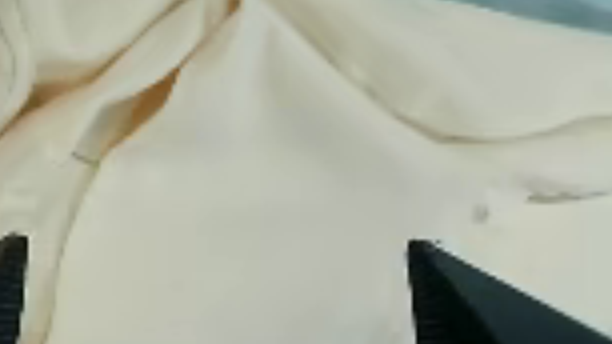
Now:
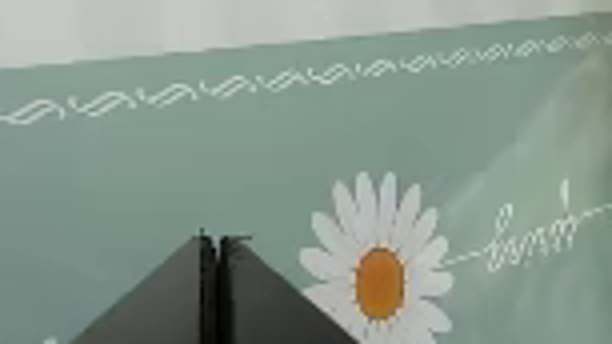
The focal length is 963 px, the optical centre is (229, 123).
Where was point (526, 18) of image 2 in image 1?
out of view
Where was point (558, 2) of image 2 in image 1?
out of view
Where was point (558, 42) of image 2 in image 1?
out of view
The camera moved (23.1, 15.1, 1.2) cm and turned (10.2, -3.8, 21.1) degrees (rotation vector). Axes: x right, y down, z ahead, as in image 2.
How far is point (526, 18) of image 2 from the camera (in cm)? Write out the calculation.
Match in image 1: out of view, so can't triangulate
Depth: about 59.7 cm
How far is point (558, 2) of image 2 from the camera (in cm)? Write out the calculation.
Match in image 1: out of view, so can't triangulate
Depth: about 61.9 cm
